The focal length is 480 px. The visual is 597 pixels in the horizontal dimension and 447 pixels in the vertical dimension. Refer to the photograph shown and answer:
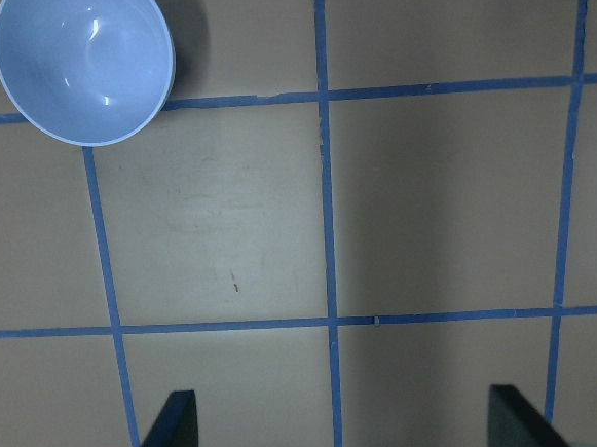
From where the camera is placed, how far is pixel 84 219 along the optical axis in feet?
1.65

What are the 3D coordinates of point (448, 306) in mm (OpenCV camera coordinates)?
(162, 90, 512)

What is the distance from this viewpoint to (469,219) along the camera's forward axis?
48.7 centimetres

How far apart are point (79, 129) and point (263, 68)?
178mm

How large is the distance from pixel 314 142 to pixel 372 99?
0.07 metres

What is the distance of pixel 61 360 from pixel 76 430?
9.3cm

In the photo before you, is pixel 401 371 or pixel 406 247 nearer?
pixel 406 247

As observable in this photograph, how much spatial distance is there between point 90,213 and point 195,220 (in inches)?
4.34

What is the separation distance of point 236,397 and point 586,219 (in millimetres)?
422

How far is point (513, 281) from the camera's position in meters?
0.50

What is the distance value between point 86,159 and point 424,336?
40.3cm

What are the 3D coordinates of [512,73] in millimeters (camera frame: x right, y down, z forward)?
(203, -142, 452)

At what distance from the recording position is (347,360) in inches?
20.93

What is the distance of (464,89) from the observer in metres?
0.46

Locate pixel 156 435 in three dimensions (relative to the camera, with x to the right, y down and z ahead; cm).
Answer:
(-3.6, 5.3, 11.9)

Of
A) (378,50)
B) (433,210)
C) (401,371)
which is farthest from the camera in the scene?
(401,371)

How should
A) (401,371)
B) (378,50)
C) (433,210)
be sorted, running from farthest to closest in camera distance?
1. (401,371)
2. (433,210)
3. (378,50)

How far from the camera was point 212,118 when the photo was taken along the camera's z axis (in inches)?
18.59

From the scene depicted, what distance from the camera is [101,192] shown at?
0.49 m

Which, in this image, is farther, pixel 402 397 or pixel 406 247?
pixel 402 397

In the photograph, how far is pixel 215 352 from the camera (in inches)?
21.09

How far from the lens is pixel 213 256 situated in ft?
1.67

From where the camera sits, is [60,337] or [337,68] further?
[60,337]
